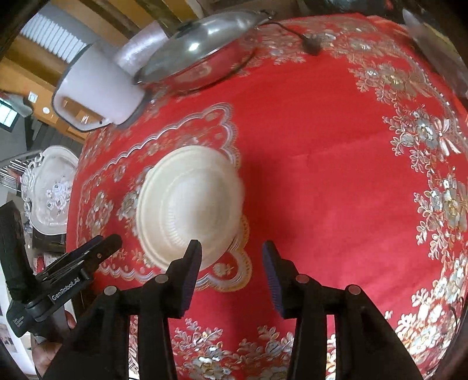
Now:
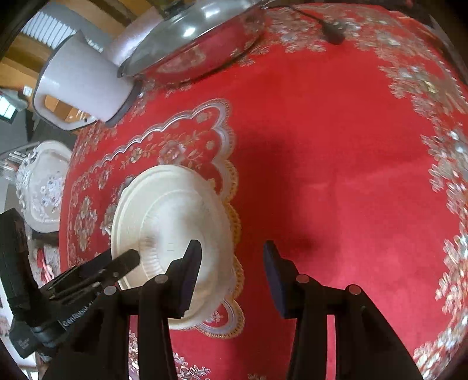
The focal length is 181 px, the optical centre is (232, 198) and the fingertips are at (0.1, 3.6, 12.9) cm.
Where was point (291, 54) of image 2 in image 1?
[278, 66]
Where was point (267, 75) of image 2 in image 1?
[261, 84]
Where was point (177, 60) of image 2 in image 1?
[188, 73]
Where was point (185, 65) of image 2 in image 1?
[194, 76]
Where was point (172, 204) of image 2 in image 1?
[191, 181]
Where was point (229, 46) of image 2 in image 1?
[229, 60]
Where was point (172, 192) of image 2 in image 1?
[192, 170]
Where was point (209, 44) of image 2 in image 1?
[215, 60]
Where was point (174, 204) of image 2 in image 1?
[193, 180]
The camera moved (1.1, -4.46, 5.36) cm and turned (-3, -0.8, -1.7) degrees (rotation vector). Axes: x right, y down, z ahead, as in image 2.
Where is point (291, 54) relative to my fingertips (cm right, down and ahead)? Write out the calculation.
Same point in image 1: (278, 66)
Lens distortion: too large to triangulate
Estimated depth ≈ 17.5 cm
Right of the camera ≈ 8.0 cm
Down from the camera ≈ -19.4 cm
Offset = (right, down, depth) − fingertips = (8.0, -19.4, 17.5) − (0.1, 3.6, 12.9) = (7.9, -23.0, 4.6) cm
Between the fingers? no
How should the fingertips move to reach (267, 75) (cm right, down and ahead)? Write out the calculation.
Same point in image 1: (261, 84)
Lens distortion: too large to triangulate
Estimated depth ≈ 18.2 cm
Right of the camera ≈ 4.4 cm
Down from the camera ≈ -15.1 cm
Offset = (right, down, depth) − fingertips = (4.4, -15.1, 18.2) − (0.1, 3.6, 12.9) = (4.3, -18.7, 5.3) cm
Between the fingers? no
